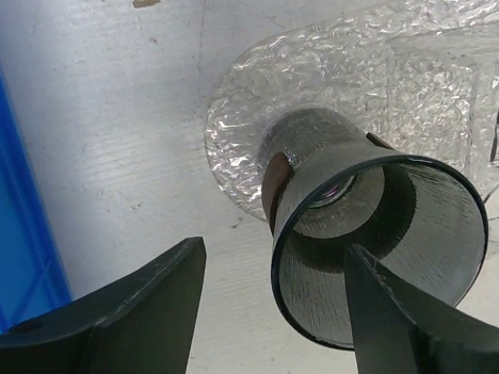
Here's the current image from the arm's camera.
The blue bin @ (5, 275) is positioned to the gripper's left.
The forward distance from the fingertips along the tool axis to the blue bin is 0.8 centimetres.
